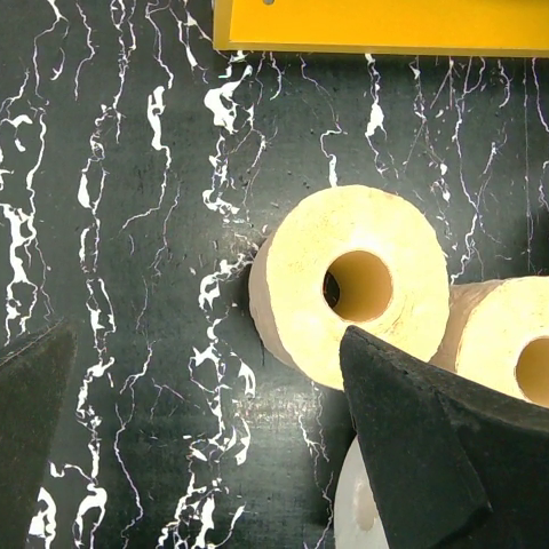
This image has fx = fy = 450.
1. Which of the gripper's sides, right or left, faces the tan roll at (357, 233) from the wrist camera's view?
right
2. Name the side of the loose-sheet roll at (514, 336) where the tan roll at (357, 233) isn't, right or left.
right
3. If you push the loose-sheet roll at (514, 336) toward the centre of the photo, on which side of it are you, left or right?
right
